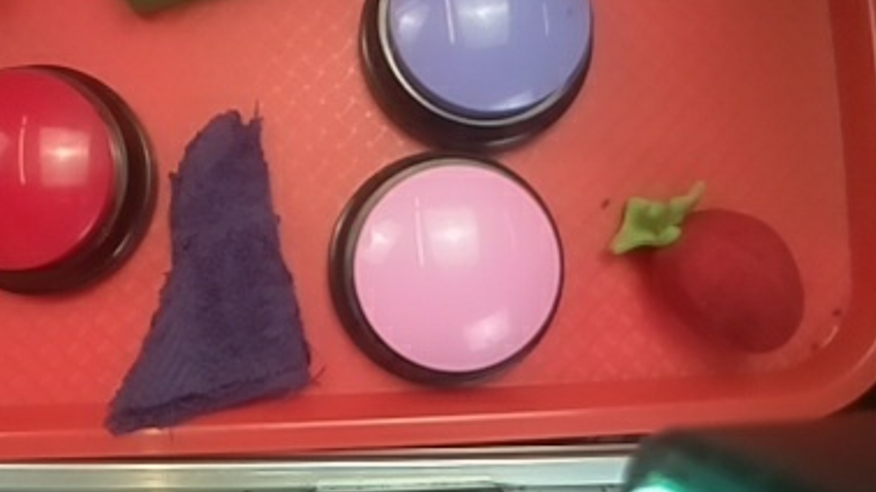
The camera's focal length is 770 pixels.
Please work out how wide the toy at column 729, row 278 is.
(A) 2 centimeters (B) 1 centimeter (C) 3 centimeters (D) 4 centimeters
(D)
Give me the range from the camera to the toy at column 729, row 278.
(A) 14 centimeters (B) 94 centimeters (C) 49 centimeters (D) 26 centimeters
(D)
